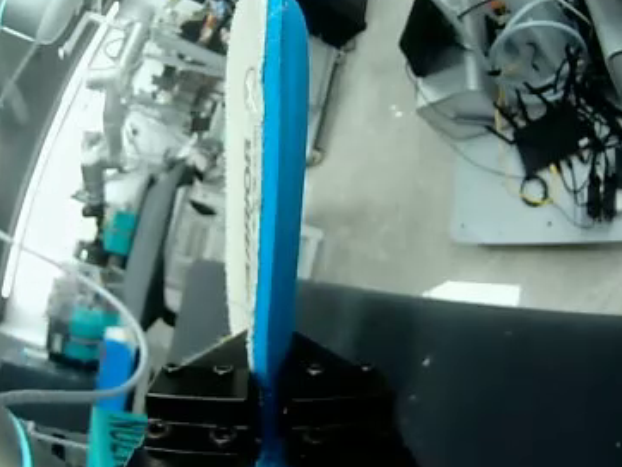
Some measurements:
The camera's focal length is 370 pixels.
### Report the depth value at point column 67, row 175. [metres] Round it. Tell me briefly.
Looking through the camera, point column 67, row 175 is about 4.15 m away.

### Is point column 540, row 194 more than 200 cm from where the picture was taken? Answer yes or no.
No

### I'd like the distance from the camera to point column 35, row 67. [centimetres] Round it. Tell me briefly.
Point column 35, row 67 appears at a camera distance of 365 cm.

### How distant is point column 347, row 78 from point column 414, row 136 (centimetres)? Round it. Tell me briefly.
Straight-line distance, point column 414, row 136 to point column 347, row 78: 78 cm.

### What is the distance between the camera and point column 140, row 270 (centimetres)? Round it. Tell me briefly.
The range from the camera to point column 140, row 270 is 166 cm.

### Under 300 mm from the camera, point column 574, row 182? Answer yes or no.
No

